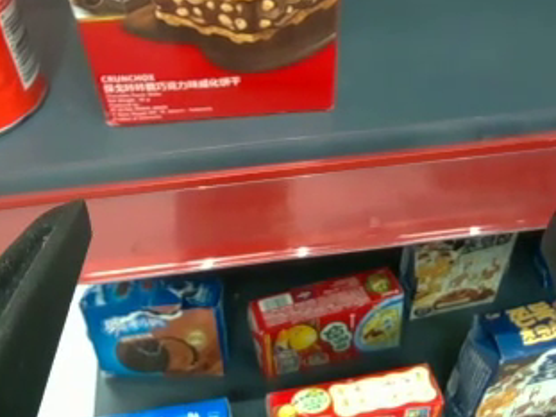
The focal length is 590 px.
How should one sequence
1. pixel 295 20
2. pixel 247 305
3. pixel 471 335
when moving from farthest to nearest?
pixel 247 305 > pixel 471 335 > pixel 295 20

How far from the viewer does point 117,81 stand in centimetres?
23.1

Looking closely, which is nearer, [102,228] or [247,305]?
[102,228]

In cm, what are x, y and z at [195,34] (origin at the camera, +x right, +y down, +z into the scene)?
(-3.0, -6.3, 22.0)

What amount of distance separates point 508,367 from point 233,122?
332 mm

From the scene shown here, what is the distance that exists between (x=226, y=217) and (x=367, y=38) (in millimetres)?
120

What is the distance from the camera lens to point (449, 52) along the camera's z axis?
278 millimetres

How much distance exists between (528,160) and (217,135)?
12.7cm

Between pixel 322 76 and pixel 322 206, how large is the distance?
5.2 cm

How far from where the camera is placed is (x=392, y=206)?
241 mm

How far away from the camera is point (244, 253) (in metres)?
0.241

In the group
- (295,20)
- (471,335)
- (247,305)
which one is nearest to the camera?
(295,20)

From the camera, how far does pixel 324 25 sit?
22.2 centimetres

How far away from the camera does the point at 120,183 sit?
0.227 metres

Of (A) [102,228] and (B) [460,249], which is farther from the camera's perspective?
(B) [460,249]

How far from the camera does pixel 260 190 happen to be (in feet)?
0.757

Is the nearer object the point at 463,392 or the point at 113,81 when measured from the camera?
the point at 113,81

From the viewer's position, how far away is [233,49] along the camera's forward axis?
0.738ft

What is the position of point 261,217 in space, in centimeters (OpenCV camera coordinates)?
(-0.7, 0.4, 23.6)

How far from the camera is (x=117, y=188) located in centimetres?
22.4

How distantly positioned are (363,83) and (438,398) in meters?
0.330

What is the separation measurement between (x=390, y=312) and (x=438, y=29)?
1.115 ft

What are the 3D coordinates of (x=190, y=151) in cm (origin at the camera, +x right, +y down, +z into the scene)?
(-3.5, -2.2, 23.2)
